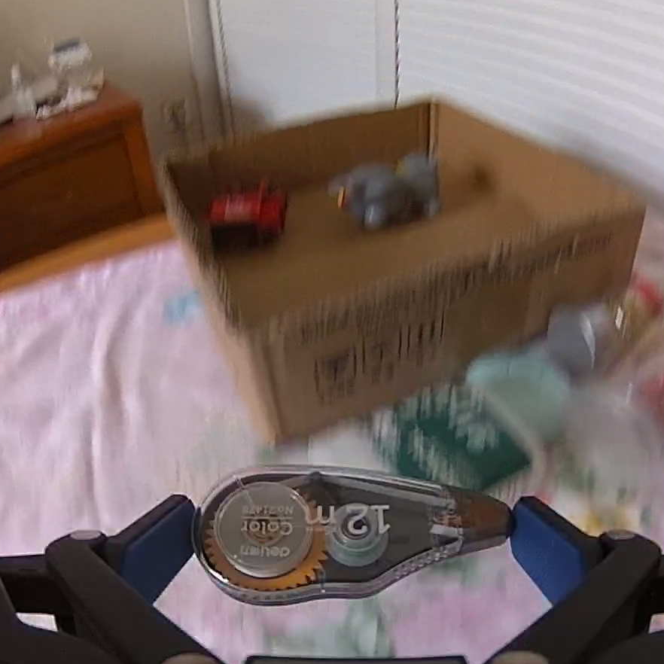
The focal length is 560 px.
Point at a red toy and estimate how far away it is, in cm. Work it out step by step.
Position in the image: (246, 217)
Endpoints: (209, 220), (285, 209)
Apparent size = sqrt((285 - 209)**2 + (220 - 209)**2) = 77 px
Physical size ~ 5.4 cm
Depth = focal length * physical size / apparent size = 560 * 5.4 / 77 = 39.3 cm
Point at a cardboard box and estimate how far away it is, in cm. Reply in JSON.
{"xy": [338, 318], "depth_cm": 23.7}
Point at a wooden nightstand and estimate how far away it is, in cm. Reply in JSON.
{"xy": [62, 179], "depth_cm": 96.1}
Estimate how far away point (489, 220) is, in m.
0.398
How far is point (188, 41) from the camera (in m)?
1.297
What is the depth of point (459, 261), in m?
0.253
